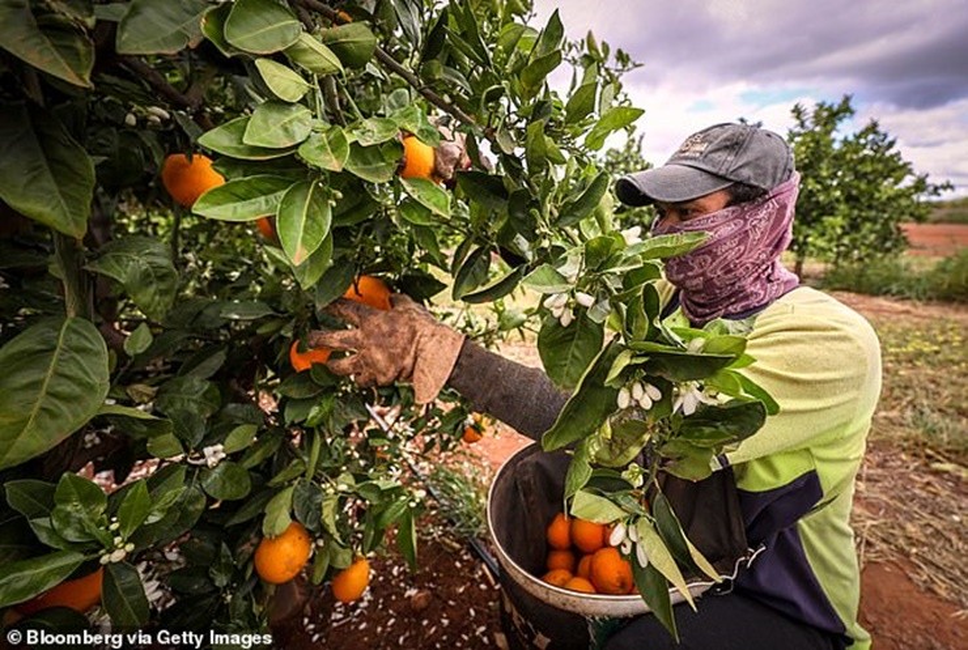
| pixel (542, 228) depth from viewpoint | 47.1 cm |
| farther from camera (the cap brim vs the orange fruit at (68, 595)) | the cap brim |
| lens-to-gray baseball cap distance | 88.1 cm |
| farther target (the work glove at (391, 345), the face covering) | the face covering |
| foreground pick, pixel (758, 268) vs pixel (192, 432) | pixel (192, 432) |
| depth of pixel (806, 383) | 76.6 cm |
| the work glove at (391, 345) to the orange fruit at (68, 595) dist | 40.1 cm |
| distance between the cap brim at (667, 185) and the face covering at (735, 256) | 14.1 cm |
